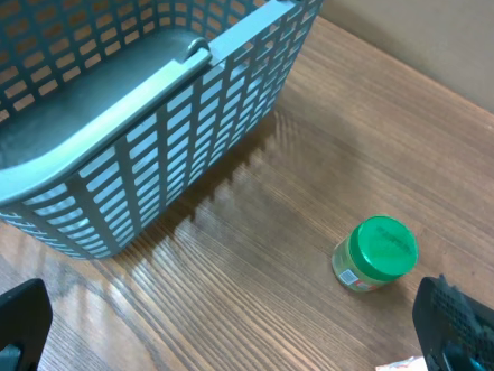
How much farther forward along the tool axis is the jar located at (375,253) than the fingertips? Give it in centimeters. 23
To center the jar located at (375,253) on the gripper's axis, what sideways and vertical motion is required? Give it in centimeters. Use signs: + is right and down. +15, +17
